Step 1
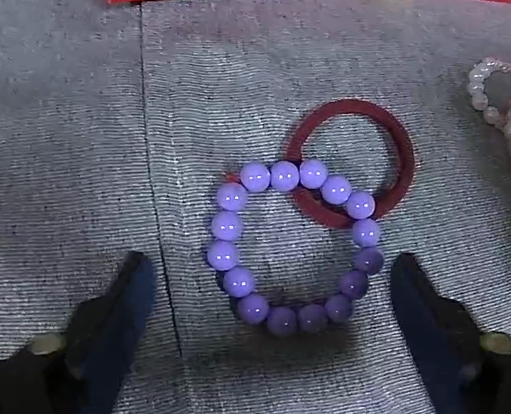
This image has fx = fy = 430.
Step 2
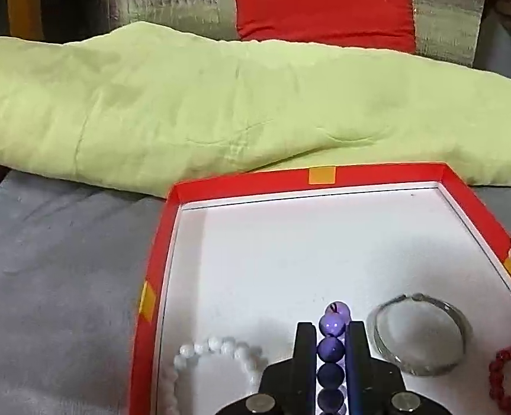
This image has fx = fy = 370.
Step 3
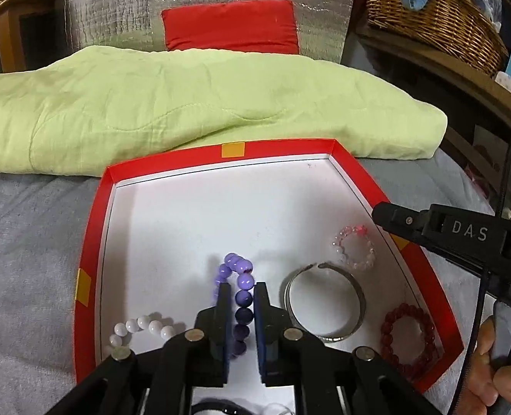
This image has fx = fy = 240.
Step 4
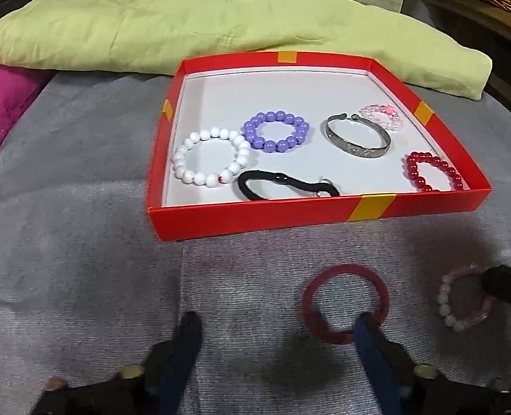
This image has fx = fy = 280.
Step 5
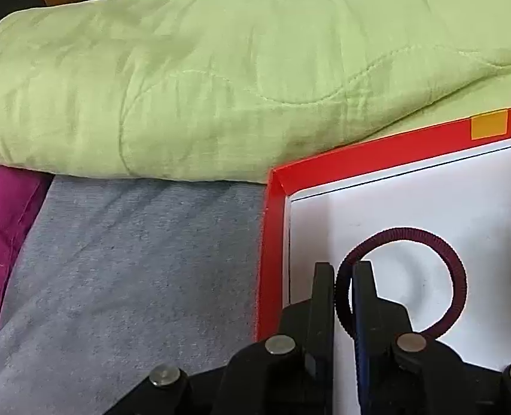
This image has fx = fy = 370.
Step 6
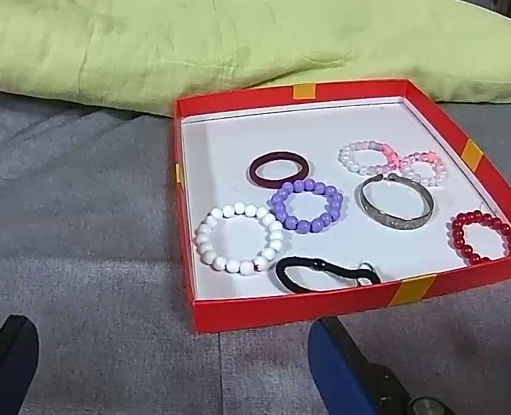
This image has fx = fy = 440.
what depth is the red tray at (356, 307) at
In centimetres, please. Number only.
26.3
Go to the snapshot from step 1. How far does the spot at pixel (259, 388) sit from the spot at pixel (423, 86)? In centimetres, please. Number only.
13.7
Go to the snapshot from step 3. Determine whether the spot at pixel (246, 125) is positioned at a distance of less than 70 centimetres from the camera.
Yes.
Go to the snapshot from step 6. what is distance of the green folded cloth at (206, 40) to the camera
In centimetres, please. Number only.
44.4
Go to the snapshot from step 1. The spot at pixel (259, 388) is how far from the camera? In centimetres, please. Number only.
12.4
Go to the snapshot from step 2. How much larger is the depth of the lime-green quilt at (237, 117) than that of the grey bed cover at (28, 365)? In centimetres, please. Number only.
13.1
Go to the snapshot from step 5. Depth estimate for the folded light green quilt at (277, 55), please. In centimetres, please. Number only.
21.2
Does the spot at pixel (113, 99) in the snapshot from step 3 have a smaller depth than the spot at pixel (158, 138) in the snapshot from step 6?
Yes.
